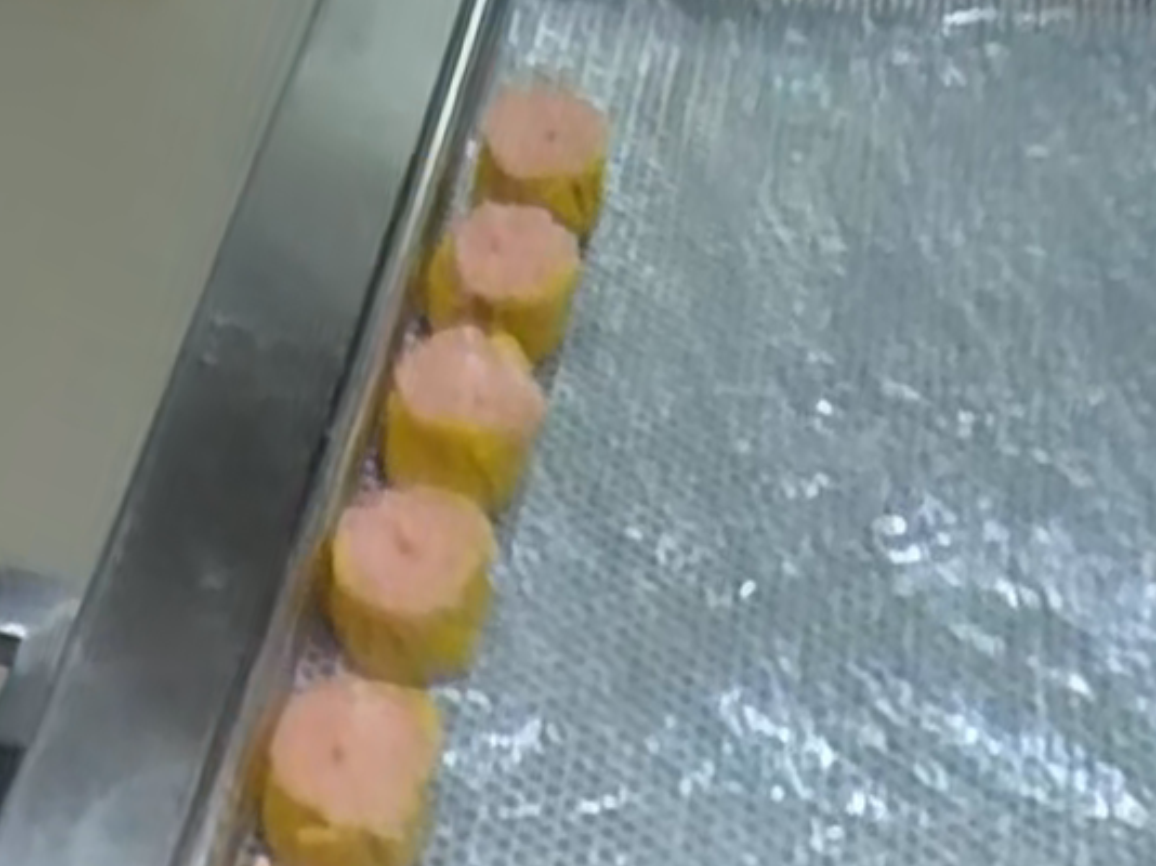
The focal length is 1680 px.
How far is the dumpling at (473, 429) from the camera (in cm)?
41.7
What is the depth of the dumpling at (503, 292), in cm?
44.6
